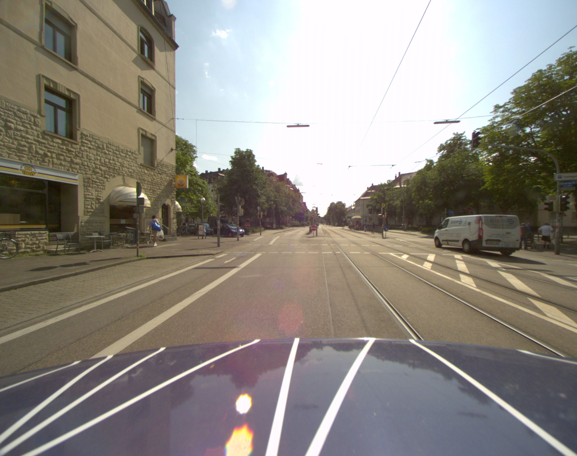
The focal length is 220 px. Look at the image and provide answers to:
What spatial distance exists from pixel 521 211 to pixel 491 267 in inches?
1735

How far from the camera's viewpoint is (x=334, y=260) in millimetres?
9961

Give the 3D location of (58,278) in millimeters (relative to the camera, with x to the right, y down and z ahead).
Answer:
(-6613, 1442, 6754)

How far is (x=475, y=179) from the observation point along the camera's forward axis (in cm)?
2594

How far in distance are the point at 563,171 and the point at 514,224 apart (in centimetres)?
1547

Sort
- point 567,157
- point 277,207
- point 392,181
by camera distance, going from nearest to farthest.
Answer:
point 567,157, point 277,207, point 392,181

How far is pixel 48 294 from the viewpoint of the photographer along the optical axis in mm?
5749

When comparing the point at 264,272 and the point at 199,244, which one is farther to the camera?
the point at 199,244

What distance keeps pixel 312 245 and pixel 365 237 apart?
11.5m

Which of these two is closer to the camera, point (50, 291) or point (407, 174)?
point (50, 291)

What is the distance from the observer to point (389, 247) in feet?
48.3

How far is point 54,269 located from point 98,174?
6207 mm

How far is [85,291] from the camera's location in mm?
5997

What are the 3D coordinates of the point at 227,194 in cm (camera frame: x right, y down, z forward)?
(-996, -552, 3765)

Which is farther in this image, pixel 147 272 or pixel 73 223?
pixel 73 223

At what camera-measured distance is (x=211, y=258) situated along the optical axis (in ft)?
37.4

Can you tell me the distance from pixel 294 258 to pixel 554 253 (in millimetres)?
15171

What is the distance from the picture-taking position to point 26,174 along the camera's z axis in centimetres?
912

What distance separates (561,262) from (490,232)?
403 cm

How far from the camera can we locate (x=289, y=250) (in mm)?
13662

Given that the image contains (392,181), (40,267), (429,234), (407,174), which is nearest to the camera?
(40,267)

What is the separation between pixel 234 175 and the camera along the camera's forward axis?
35.2 metres

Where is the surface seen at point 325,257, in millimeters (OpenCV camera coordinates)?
(1875, 1451, 11027)
